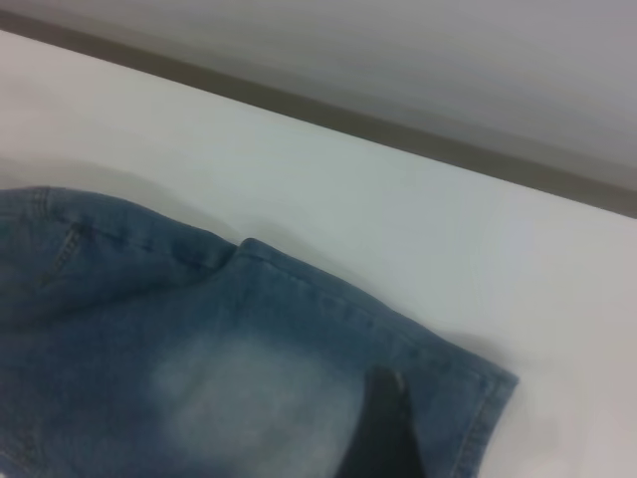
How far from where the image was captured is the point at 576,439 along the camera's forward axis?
0.50 m

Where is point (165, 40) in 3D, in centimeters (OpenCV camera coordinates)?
(-14.4, -20.2, 60.2)

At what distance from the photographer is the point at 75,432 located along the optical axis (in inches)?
18.97

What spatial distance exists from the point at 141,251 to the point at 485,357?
0.31 meters

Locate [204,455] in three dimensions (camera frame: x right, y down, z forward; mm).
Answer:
(-83, 165, 476)

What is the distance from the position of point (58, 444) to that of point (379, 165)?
357 millimetres

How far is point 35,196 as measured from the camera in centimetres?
54.0

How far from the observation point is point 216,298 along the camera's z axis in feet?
1.66

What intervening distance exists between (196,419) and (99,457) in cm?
7.9

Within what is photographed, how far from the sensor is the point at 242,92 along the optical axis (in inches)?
24.49

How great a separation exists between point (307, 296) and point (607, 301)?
0.849 feet

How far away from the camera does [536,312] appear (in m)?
0.52

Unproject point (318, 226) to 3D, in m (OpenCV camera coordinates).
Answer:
(0.007, -0.016, 0.543)

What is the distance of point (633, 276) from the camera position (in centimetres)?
53.1

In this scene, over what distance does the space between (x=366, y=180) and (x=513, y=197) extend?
5.21 inches

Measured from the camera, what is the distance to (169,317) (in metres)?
0.50

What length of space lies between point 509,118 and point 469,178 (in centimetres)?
8.1

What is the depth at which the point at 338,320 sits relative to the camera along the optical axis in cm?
50.5
